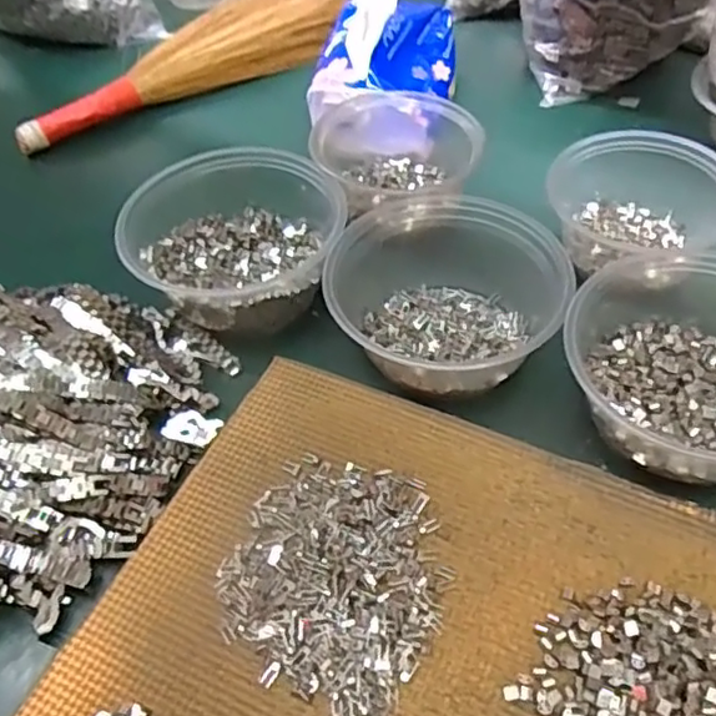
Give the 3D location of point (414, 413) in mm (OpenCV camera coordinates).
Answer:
(32, 31, 412)

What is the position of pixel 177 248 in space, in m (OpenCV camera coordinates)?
(-0.117, -0.071, 0.483)

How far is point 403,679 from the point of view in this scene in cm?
31.7

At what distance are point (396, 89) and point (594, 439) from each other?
0.29 metres

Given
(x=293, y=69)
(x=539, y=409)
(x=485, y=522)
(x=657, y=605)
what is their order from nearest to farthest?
(x=657, y=605), (x=485, y=522), (x=539, y=409), (x=293, y=69)

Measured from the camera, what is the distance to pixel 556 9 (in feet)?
1.90

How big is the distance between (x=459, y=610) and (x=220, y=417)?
0.18 meters

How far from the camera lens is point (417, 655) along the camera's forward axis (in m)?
0.32

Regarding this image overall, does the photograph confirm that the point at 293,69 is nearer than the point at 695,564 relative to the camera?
No

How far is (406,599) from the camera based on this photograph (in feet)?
1.11

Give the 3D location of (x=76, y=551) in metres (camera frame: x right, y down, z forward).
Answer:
(-0.137, 0.094, 0.361)

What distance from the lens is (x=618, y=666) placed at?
1.018 ft

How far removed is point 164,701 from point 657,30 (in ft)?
1.88

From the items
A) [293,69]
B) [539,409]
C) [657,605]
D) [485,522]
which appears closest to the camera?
[657,605]

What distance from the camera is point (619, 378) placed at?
1.301ft

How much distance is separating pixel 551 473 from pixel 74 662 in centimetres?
24.6

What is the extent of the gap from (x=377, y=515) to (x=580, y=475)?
0.11 m

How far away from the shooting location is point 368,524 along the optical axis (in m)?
0.36

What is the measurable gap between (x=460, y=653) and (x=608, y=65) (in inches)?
19.03

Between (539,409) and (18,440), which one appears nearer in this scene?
(18,440)

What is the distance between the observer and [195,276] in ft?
1.56

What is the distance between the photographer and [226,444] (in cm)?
40.6

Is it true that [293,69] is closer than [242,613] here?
No
